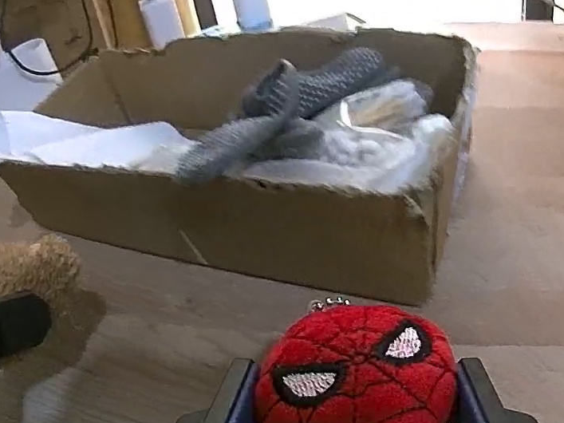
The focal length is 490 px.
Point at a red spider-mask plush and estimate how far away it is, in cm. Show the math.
Pixel: (355, 393)
Endpoints: (254, 393), (455, 393)
Apparent size = 455 - 254 = 201 px
Physical size ~ 4.6 cm
Distance from the camera = focal length * physical size / apparent size = 490 * 4.6 / 201 = 11.2 cm
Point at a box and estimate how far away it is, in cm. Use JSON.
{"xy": [324, 239], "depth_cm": 18.3}
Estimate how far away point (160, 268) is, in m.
0.242
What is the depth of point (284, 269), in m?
0.213
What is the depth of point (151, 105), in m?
0.326
